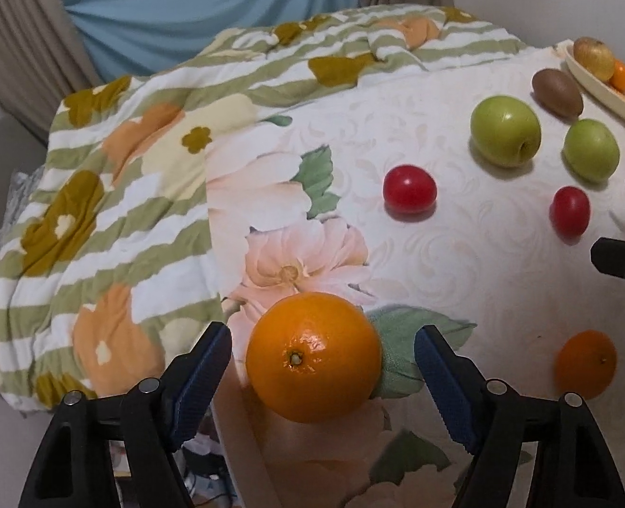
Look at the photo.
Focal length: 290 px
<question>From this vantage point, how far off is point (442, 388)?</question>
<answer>7.6 cm</answer>
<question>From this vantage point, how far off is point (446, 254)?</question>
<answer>15.7 cm</answer>
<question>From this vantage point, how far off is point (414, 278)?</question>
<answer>15.5 cm</answer>
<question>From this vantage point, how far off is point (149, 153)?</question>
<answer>55.1 cm</answer>
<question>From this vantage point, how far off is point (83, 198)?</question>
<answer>57.5 cm</answer>
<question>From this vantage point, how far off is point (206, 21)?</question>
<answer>95.4 cm</answer>
